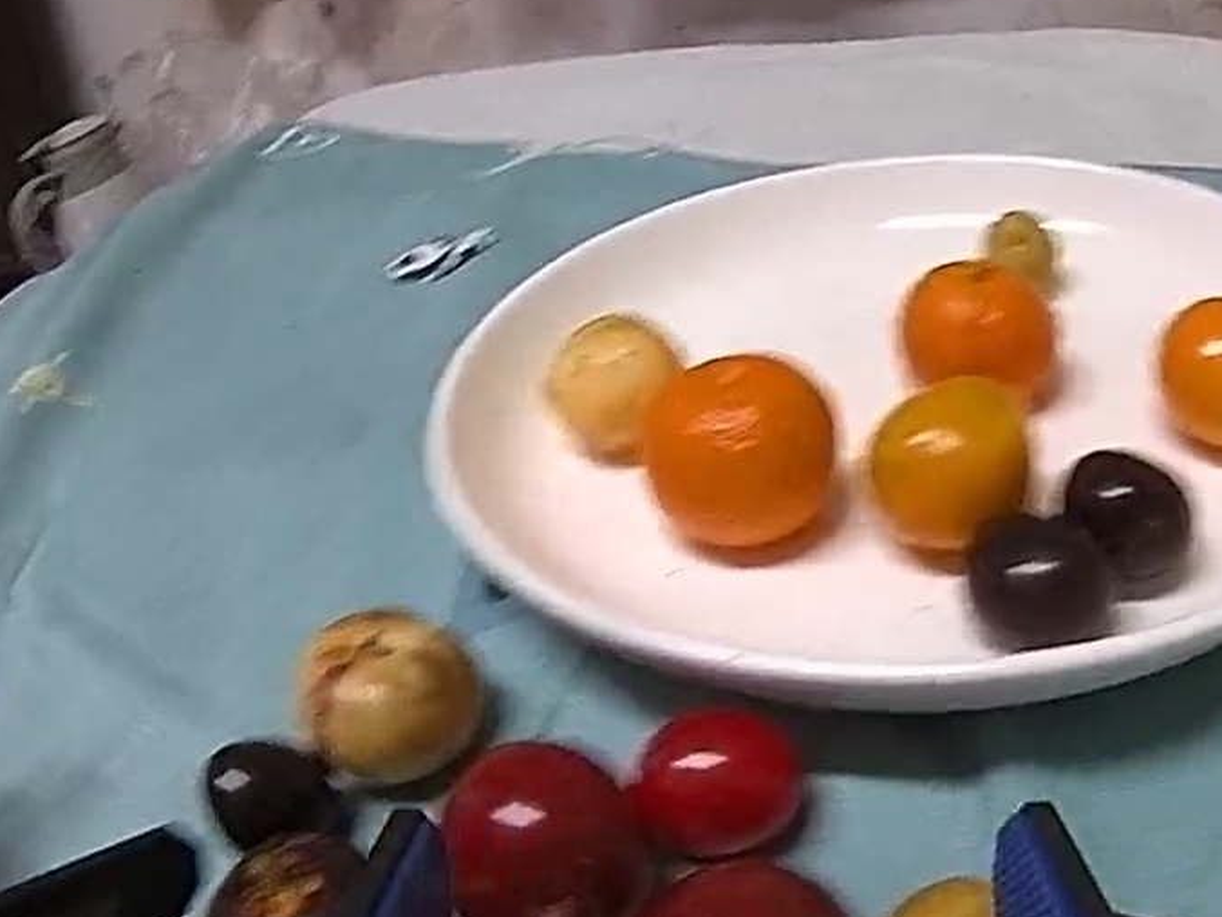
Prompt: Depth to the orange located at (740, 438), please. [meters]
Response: 0.243 meters

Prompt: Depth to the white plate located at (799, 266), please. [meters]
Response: 0.367 meters

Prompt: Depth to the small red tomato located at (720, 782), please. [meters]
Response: 0.194 meters

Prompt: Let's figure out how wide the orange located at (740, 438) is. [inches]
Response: 1.7 inches

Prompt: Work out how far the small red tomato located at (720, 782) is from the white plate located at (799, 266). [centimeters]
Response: 22.1 centimeters

